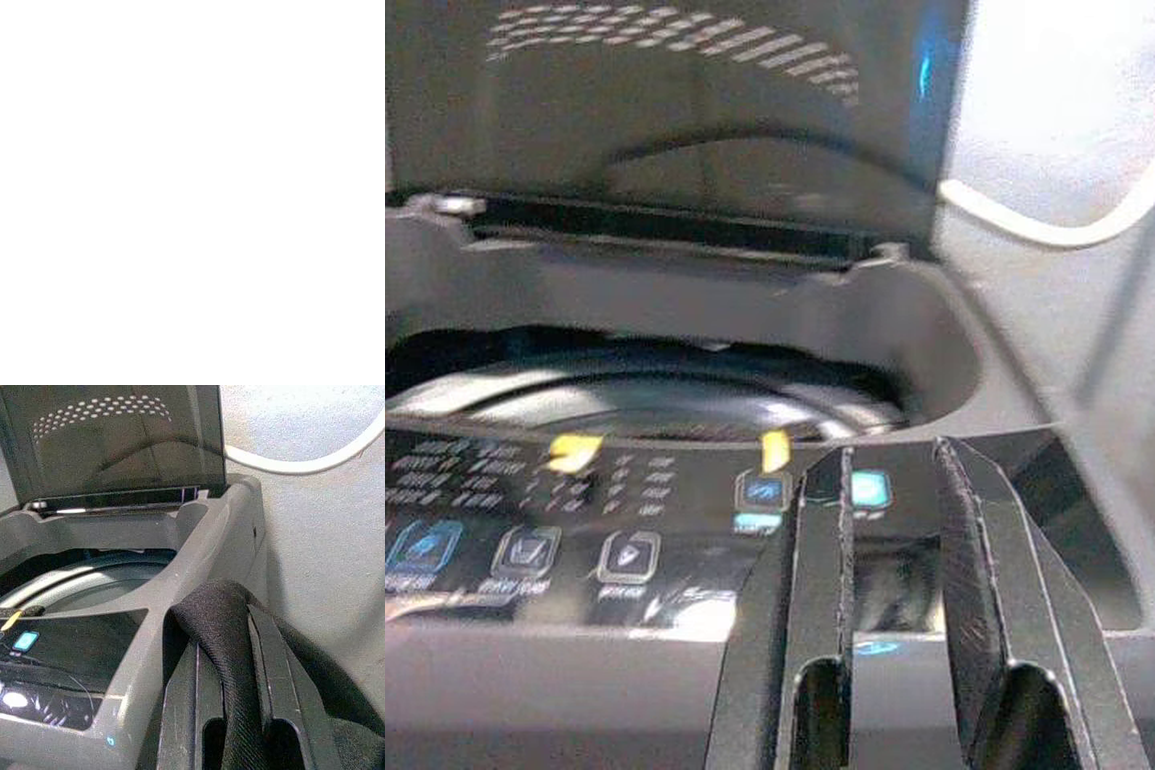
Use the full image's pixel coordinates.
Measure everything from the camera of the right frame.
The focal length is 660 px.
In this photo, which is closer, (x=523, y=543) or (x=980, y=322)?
(x=523, y=543)

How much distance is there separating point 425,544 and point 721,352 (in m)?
0.367

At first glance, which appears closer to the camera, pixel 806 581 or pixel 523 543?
pixel 806 581

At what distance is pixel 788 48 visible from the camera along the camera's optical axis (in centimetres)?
48.6

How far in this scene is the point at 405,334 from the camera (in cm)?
49.3

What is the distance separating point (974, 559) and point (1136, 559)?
0.199 m

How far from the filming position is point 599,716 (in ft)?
0.640

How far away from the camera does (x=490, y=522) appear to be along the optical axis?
0.742 feet

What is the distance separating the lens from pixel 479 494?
0.771ft

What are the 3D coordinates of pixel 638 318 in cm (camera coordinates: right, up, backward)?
(-10.6, 5.5, -54.5)

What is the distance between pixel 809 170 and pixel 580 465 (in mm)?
356

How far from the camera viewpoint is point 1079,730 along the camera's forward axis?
59 millimetres

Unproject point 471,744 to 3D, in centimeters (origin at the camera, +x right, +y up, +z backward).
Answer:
(-8.5, -10.3, -19.4)

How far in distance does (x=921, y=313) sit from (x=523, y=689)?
367 millimetres

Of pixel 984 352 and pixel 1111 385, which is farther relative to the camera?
pixel 1111 385

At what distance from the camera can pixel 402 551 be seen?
21.6 cm

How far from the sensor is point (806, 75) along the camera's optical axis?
0.493 meters

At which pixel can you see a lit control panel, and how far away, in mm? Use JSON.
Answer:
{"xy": [534, 514], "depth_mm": 230}
